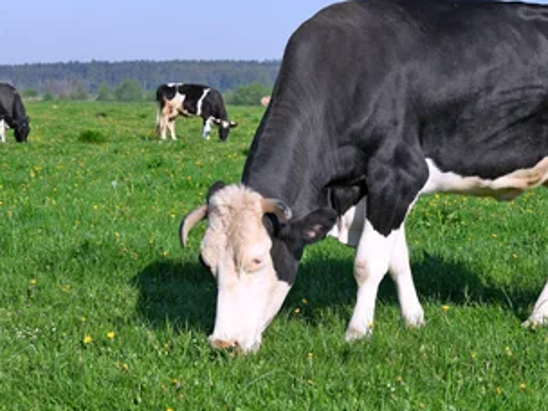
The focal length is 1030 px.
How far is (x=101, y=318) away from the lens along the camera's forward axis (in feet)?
25.3

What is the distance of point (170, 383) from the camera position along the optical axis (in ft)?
19.5

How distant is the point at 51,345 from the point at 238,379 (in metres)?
1.48

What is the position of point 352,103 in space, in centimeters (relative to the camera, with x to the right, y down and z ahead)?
(56, -73, 735)

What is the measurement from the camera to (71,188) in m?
15.4

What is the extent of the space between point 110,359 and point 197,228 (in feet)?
16.7

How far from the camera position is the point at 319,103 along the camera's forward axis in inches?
286

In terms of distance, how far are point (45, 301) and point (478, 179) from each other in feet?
11.9

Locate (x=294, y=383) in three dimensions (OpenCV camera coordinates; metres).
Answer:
(0.12, 1.05, 6.06)

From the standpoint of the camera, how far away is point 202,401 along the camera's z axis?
223 inches

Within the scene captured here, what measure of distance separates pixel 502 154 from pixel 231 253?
8.08 ft

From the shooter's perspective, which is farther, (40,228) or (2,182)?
(2,182)

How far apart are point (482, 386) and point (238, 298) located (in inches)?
69.0

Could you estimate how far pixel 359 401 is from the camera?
216 inches

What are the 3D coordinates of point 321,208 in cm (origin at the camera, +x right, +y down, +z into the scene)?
(34, 2, 730)

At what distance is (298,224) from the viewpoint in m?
6.97

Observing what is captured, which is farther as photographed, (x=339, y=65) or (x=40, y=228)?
(x=40, y=228)

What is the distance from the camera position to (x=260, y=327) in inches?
271

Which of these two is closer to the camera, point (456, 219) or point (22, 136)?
point (456, 219)

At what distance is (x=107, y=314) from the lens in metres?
7.81

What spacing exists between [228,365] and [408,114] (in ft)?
7.74

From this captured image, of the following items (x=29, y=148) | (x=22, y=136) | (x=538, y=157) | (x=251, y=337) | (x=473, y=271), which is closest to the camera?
(x=251, y=337)

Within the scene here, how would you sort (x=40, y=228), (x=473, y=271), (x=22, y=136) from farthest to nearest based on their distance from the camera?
(x=22, y=136)
(x=40, y=228)
(x=473, y=271)
